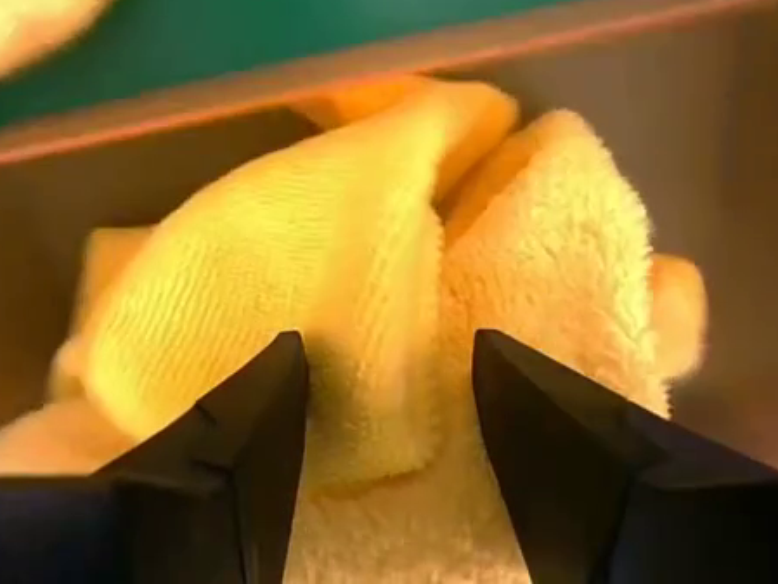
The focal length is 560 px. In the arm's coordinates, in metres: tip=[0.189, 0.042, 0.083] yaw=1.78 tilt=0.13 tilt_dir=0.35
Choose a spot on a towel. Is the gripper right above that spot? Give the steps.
Towel: at (312, 246)
Where the gripper would land: (386, 366)
Error right in the image: about -0.014 m
Error up in the image: about 0.019 m
Image right, in the arm's axes = (cos(yaw), sin(yaw)) = (cos(1.78), sin(1.78)) = (-0.208, 0.978)
Image up, in the arm's axes = (-sin(yaw), cos(yaw)) = (-0.978, -0.208)
Move = error right * image right + error up * image up = -0.014 * (-0.208, 0.978) + 0.019 * (-0.978, -0.208) = (-0.016, -0.018) m
Goal = tip + move = (0.189, 0.042) + (-0.016, -0.018) = (0.173, 0.024) m
Length of the move = sqrt((-0.016)^2 + (-0.018)^2) = 0.024 m
Lined up (within 0.02 m)? 0.024 >= 0.02, so no
